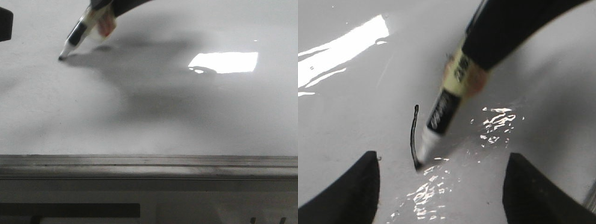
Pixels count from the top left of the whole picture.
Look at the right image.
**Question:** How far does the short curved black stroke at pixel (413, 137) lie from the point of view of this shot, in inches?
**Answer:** 7.9 in or so.

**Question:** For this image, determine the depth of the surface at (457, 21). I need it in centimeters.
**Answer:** I'd estimate 24.8 cm.

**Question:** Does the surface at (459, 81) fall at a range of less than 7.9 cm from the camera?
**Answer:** no

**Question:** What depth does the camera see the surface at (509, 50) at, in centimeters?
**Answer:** The surface at (509, 50) sits about 14.7 cm away.

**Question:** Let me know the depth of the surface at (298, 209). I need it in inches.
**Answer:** It's roughly 2.9 in from the lens.

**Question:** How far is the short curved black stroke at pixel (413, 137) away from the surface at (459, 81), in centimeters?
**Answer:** It's about 5.0 cm.

